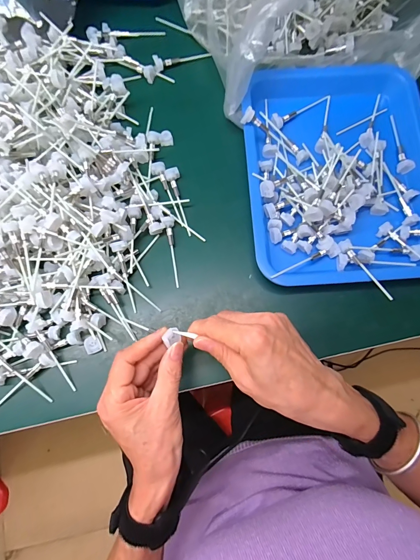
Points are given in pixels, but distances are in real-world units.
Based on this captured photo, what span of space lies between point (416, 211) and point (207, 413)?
467 mm

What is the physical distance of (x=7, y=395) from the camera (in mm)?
338

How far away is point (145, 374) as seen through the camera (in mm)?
279

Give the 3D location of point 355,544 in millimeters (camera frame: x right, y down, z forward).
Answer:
(101, 184, 205)

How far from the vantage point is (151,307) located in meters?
0.36

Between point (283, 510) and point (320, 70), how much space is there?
0.51 m

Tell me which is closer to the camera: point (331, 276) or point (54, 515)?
point (331, 276)

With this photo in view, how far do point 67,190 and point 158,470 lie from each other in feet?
0.97

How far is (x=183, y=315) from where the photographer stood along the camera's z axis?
35.9 centimetres

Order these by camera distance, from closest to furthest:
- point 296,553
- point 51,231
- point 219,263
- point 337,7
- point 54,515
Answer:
1. point 296,553
2. point 51,231
3. point 219,263
4. point 337,7
5. point 54,515

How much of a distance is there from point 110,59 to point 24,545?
4.450ft

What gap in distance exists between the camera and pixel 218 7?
1.415ft

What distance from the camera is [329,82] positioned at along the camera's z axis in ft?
1.39

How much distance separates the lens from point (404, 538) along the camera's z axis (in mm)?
205

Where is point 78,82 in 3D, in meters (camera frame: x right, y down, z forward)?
(-0.167, -0.250, 0.407)

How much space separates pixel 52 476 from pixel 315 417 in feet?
3.75

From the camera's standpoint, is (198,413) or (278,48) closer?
(278,48)

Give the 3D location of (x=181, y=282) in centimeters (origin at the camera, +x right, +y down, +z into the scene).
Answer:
(-3.4, 0.4, 36.9)

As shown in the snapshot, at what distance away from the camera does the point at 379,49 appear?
1.461 feet

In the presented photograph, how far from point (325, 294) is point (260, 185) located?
0.15m

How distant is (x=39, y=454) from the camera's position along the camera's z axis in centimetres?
101.5

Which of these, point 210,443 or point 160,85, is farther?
point 210,443

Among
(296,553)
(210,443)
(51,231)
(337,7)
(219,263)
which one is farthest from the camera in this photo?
(210,443)
